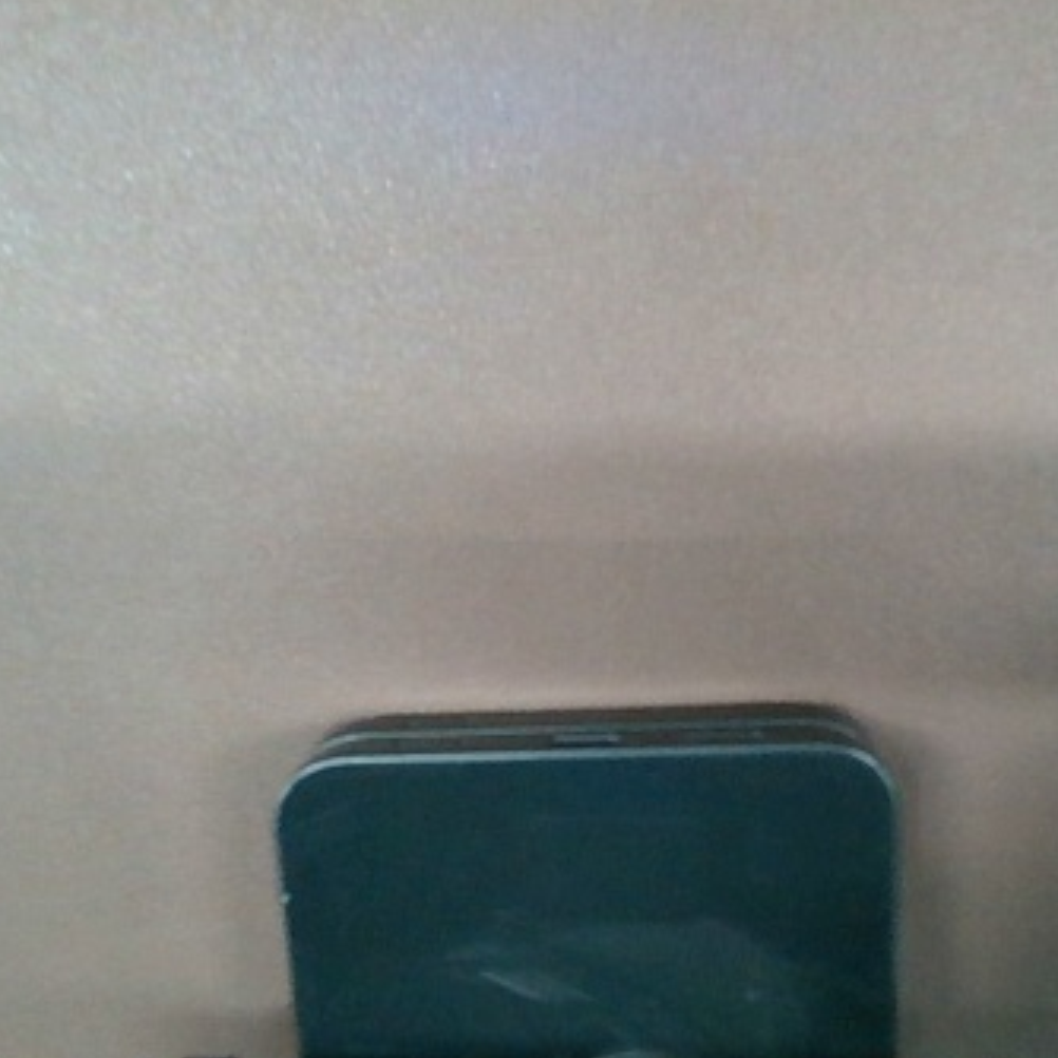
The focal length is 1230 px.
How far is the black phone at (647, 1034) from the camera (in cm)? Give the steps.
Real size ≈ 7.1 cm
Edge pixels: (303, 1048), (895, 1025)
Size in the image = √((895 − 303)² + (1048 − 1025)²) = 592 px
Distance = focal length × real size ÷ size in the image = 1230 × 7.1 ÷ 592 = 14.8 cm
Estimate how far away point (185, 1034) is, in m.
0.159
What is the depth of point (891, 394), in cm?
14.4
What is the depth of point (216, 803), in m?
0.153
